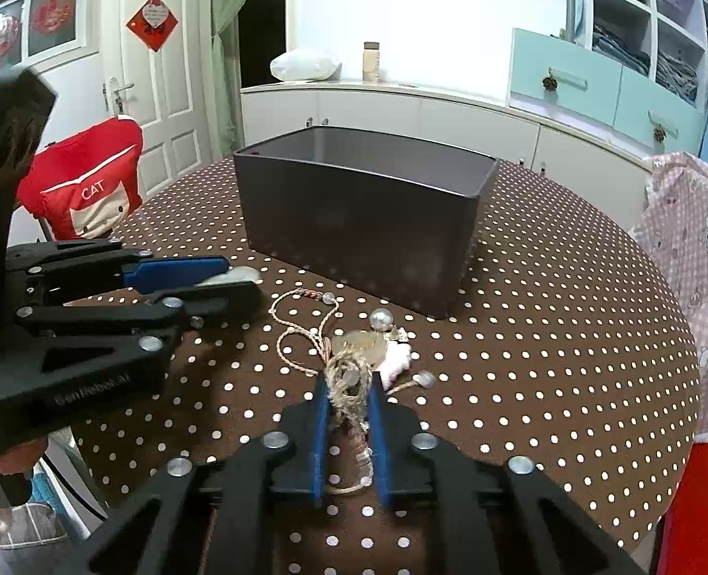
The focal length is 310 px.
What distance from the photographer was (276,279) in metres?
0.181

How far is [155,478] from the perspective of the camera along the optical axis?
5.4cm

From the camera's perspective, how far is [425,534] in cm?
8.0

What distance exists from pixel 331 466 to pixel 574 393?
0.394 feet

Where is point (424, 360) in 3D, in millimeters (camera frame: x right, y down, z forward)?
(32, 33, 139)

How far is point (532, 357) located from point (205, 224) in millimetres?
249

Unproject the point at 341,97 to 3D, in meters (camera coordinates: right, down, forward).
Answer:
(-0.038, -0.654, 0.946)

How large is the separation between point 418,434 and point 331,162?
21.3 centimetres

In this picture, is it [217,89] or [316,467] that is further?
[217,89]

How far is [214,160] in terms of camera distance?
2.065 metres

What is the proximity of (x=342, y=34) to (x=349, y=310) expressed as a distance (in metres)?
1.591

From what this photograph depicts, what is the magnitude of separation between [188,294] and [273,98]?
121.2cm

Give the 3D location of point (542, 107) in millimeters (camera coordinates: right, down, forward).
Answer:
(592, -576, 746)

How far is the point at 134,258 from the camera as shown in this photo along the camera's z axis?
0.128 meters

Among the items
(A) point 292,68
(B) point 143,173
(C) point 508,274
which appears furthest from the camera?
(B) point 143,173

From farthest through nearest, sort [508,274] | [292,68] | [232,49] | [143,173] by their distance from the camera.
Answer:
[232,49]
[143,173]
[292,68]
[508,274]

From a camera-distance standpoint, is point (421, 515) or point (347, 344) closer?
point (421, 515)

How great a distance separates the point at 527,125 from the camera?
73.1 centimetres

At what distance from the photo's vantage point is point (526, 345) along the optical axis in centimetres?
14.5

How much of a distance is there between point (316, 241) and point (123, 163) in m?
0.932

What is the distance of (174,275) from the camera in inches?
5.54

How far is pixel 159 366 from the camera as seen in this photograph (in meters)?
0.076

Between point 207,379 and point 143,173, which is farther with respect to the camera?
point 143,173
